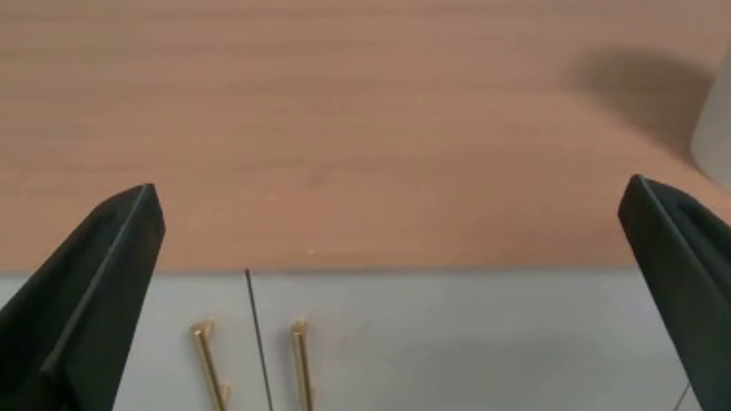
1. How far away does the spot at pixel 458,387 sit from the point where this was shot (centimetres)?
59.1 cm
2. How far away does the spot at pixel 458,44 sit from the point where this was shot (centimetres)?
75.3 cm
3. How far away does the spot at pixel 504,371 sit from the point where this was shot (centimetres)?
57.6 cm
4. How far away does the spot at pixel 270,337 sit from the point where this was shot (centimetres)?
52.9 cm
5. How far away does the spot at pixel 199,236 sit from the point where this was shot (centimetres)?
46.3 cm
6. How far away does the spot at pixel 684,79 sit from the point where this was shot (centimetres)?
68.6 cm
